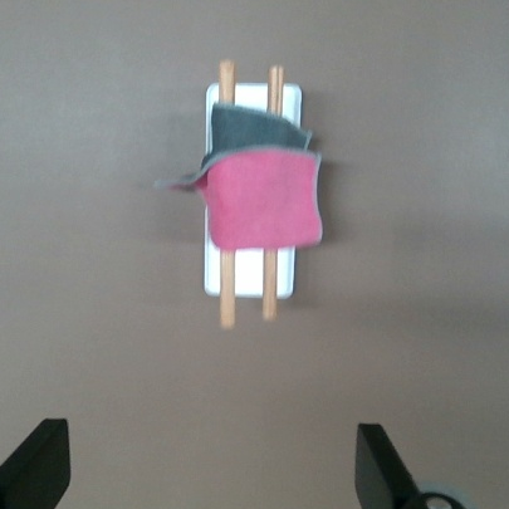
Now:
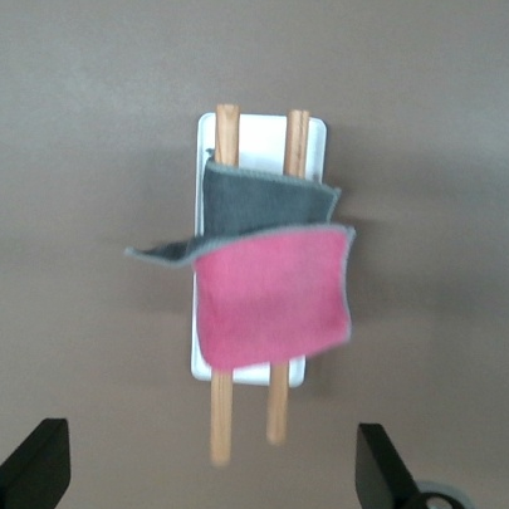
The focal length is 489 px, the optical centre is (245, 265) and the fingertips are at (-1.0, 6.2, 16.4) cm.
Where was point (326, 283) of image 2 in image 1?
[301, 192]
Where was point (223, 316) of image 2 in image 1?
[227, 209]
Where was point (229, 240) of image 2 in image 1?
[229, 152]
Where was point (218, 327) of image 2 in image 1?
[223, 217]
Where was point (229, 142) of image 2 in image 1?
[227, 86]
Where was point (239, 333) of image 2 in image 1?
[239, 222]
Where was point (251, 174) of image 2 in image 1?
[244, 110]
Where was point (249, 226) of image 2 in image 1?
[243, 144]
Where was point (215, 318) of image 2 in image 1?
[221, 211]
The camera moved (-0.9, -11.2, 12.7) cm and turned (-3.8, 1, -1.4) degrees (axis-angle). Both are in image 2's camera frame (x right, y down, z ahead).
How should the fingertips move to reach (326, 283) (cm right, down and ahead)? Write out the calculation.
In image 1: (301, 192)
Lens distortion: small
With the camera's turn undone = (301, 192) rotated by (3.8, -1, 1.4) degrees = (295, 160)
Parallax in y = 160 − 283 = -123 px
Pixels from centre = 160 − 265 = -105 px
Depth = (focal length × move down − pixels from centre × move ahead) ÷ parallax = (489 × (-11.2) − (-105) × 12.7) ÷ (-123) = (-5476.8 − (-1333.5)) ÷ (-123) = -4143.3 ÷ (-123) = 33.7 cm
Right of the camera = (x − centre x) × depth ÷ focal length = (326 − 245) × 33.7 ÷ 489 = 5.6 cm
Down from the camera = (y − centre y) × depth ÷ focal length = (283 − 265) × 33.7 ÷ 489 = 1.2 cm
From the fingertips = (right, down, depth) − fingertips = (5.6, 1.2, 33.7) − (-1.0, 6.2, 16.4) = (6.6, -5.0, 17.3) cm
Is that point where the fingertips would close? no
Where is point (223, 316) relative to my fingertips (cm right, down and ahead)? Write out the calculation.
In image 1: (227, 209)
Lens distortion: small
With the camera's turn undone = (227, 209) rotated by (3.8, -1, 1.4) degrees = (220, 175)
Parallax in y = 175 − 316 = -141 px
Pixels from centre = 175 − 265 = -90 px
Depth = (focal length × move down − pixels from centre × move ahead) ÷ parallax = (489 × (-11.2) − (-90) × 12.7) ÷ (-141) = (-5476.8 − (-1143)) ÷ (-141) = -4333.8 ÷ (-141) = 30.7 cm
Right of the camera = (x − centre x) × depth ÷ focal length = (223 − 245) × 30.7 ÷ 489 = -1.4 cm
Down from the camera = (y − centre y) × depth ÷ focal length = (316 − 265) × 30.7 ÷ 489 = 3.2 cm
From the fingertips = (right, down, depth) − fingertips = (-1.4, 3.2, 30.7) − (-1.0, 6.2, 16.4) = (-0.4, -3.0, 14.3) cm
Is that point where the fingertips would close? no
